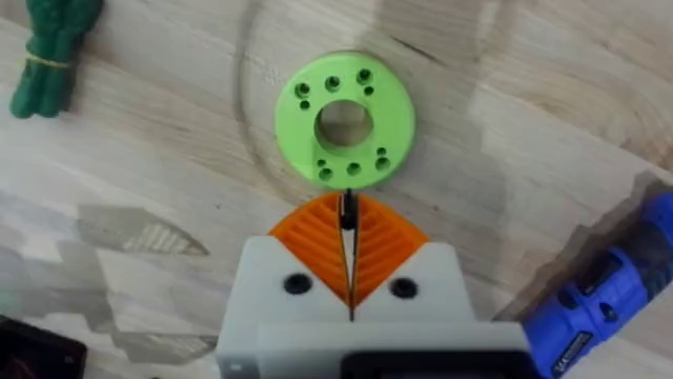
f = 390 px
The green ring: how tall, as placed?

In this pose, the height of the green ring is 2.1 cm.

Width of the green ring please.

Side to side, the width of the green ring is about 8.5 cm.

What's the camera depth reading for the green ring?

The green ring lies at roughly 23.3 cm from the camera.

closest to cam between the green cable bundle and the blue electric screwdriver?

Looking at the green cable bundle and the blue electric screwdriver, the camera sits closer to the green cable bundle.

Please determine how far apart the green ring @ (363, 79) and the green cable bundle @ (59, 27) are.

The distance from the green ring @ (363, 79) to the green cable bundle @ (59, 27) is 18.2 cm.

